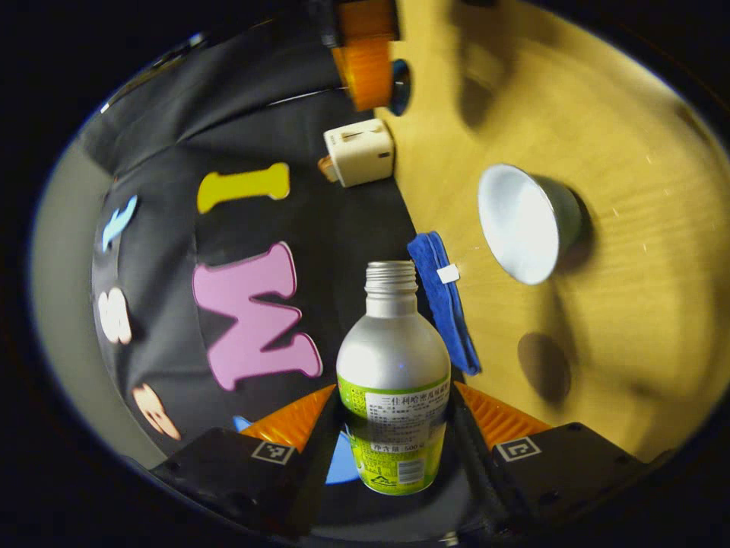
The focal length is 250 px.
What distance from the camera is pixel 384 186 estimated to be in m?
0.698

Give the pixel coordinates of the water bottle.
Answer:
(394,380)

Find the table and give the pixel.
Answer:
(637,251)

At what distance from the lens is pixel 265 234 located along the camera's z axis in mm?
652

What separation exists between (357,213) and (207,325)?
1.825ft

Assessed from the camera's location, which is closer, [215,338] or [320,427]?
[320,427]

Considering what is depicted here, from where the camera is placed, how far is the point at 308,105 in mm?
769

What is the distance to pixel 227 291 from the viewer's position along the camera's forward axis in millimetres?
585

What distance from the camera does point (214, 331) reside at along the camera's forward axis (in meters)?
0.550

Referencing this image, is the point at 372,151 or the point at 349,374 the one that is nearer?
the point at 349,374

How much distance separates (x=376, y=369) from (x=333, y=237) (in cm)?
57.6

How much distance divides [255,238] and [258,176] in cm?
27.9

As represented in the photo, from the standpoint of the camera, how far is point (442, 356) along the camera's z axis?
0.106 metres

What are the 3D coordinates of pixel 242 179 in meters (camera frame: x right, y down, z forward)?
(-0.443, -0.376, 0.725)

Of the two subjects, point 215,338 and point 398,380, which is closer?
point 398,380

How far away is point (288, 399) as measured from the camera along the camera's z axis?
0.492m

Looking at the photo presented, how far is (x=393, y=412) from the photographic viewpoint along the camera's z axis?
95 millimetres

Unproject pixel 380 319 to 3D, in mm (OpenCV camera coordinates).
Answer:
(7, 24, 114)

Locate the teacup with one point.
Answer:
(527, 223)

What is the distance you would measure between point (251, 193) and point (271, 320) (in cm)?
47.5
